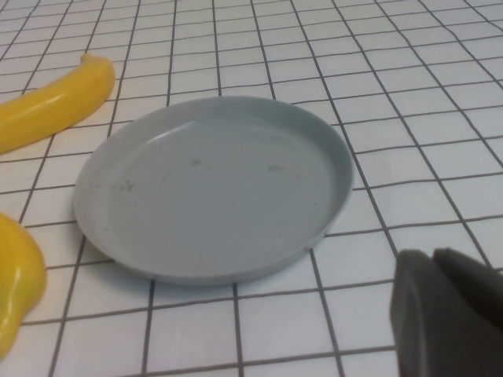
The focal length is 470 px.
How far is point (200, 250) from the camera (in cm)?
28.9
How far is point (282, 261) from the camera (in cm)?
26.6
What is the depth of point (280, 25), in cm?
52.8
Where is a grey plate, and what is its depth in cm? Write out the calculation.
Location: (211, 184)
Edges: (74, 198), (352, 184)
Size in pixels = √((352 - 74)² + (198 - 184)²) = 278 px
Actual size ≈ 18.1 cm
Distance from the camera = focal length · actual size / size in pixels = 470 · 18.1 / 278 = 30.6 cm
